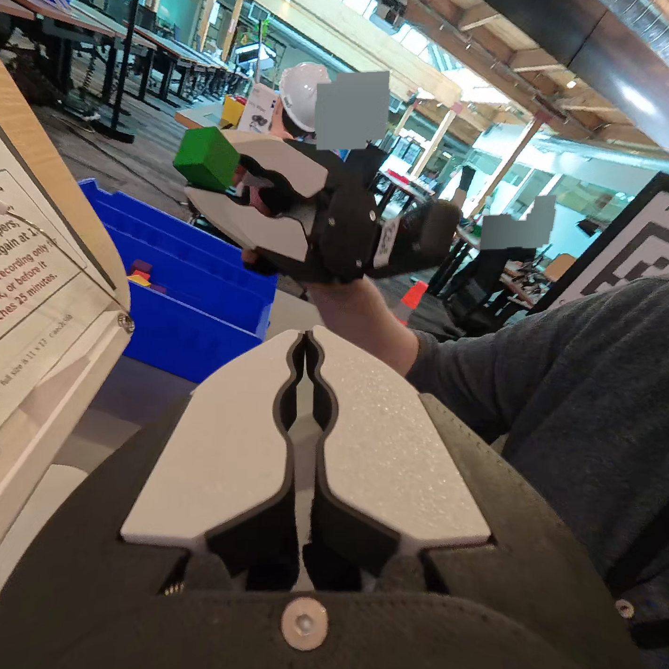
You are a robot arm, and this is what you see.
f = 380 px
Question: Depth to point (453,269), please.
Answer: 4407mm

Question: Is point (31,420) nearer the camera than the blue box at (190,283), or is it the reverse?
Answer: point (31,420)

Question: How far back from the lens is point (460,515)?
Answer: 66mm

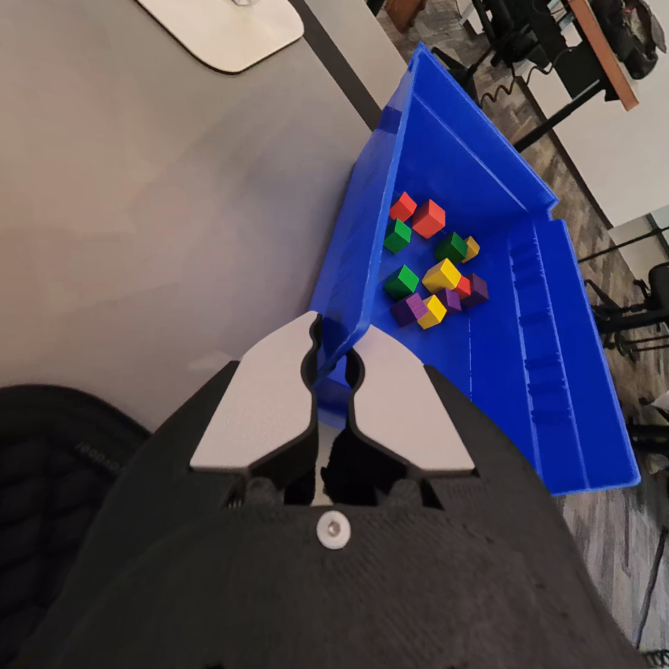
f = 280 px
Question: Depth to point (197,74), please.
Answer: 230mm

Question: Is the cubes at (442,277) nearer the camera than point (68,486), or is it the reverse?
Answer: point (68,486)

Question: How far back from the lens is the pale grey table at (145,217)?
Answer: 183mm

